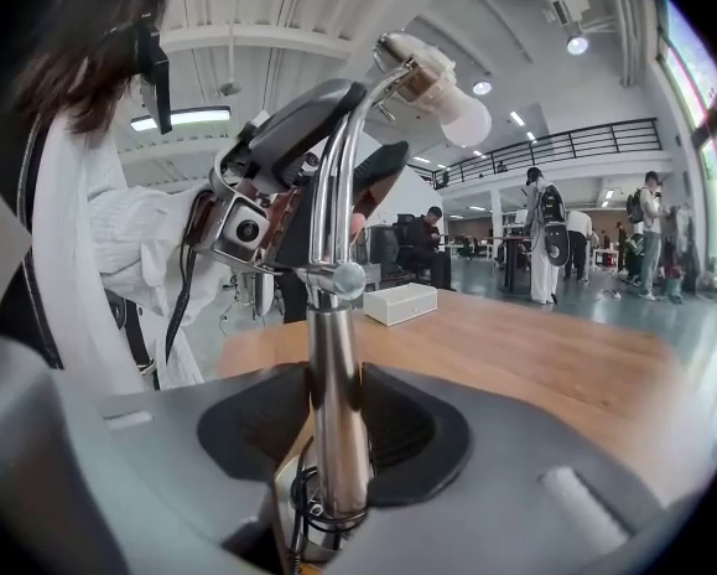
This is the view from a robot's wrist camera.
Need depth of the point at (463,327) from the camera. In inches, please. Leave out the unit. 21.4
Need depth of the point at (344,395) from the camera. In inches, please. Leave out the unit. 3.9
Need depth of the point at (504,179) from the camera. In inches, please. Leave out the unit. 180.0
